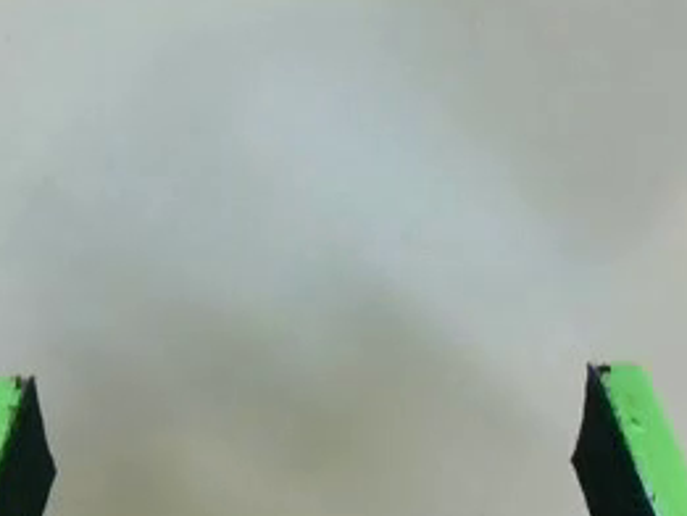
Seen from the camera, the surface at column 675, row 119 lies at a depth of 27.6 cm.
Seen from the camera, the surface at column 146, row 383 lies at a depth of 24.4 cm.
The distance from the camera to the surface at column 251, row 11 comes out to 24.8 cm.
